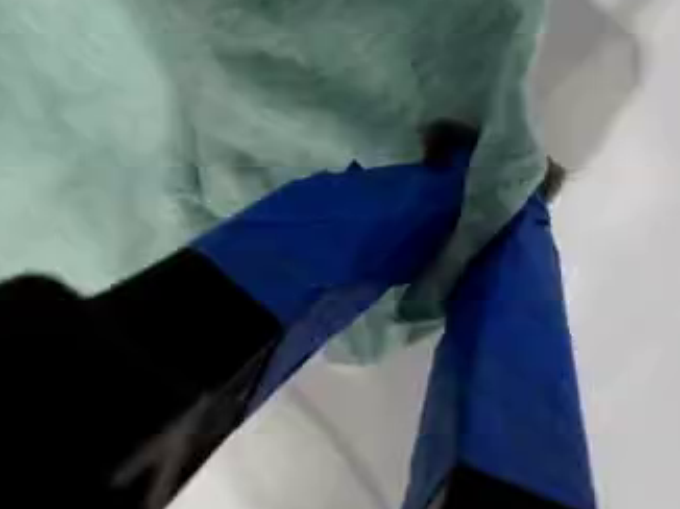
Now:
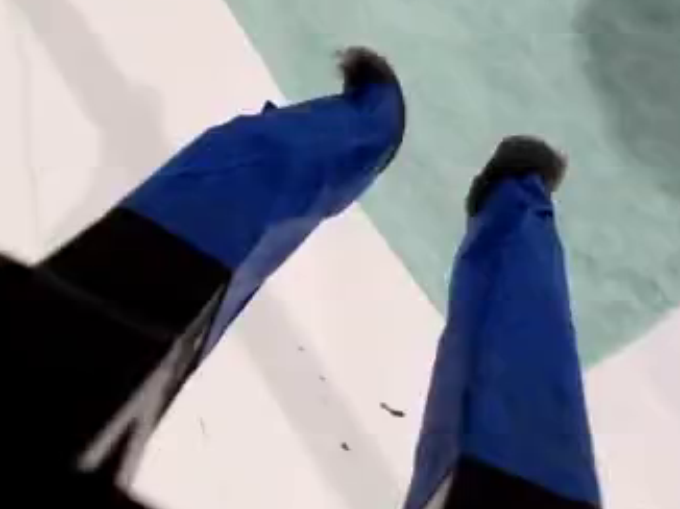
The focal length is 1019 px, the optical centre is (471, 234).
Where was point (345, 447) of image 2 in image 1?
out of view
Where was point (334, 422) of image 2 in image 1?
out of view
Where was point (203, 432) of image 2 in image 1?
out of view
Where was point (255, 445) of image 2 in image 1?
out of view
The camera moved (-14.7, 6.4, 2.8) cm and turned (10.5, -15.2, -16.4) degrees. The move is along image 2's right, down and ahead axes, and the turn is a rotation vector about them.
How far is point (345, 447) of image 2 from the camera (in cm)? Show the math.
In image 1: out of view, so can't triangulate
Depth ~ 40.2 cm
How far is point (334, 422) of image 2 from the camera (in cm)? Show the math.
In image 1: out of view, so can't triangulate
Depth ~ 40.1 cm
